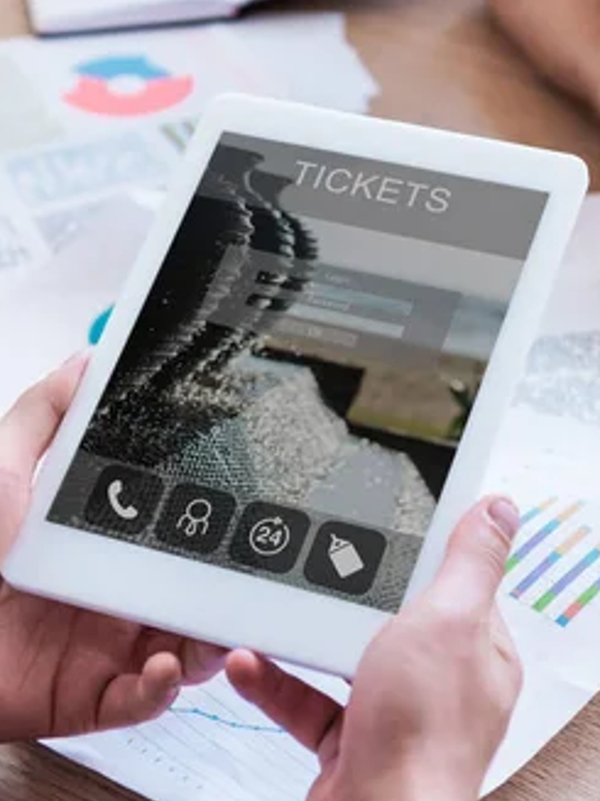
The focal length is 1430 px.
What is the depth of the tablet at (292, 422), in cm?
55.4
